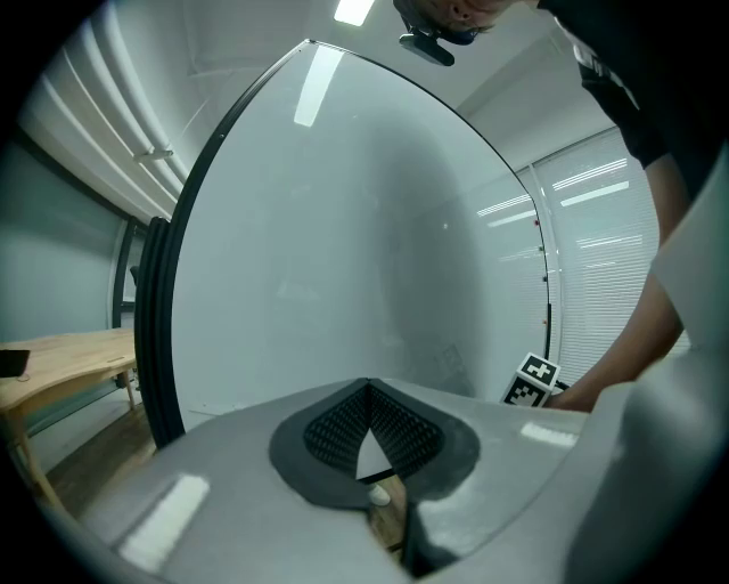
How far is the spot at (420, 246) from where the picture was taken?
Somewhere near 21.0 cm.
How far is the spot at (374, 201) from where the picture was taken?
Somewhere near 18.4 cm.
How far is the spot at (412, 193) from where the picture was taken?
Somewhere near 20.9 cm.
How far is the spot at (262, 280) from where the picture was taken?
Somewhere near 14.1 cm.
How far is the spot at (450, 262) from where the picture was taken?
Somewhere near 23.2 cm.
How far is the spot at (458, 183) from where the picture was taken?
Somewhere near 26.1 cm.
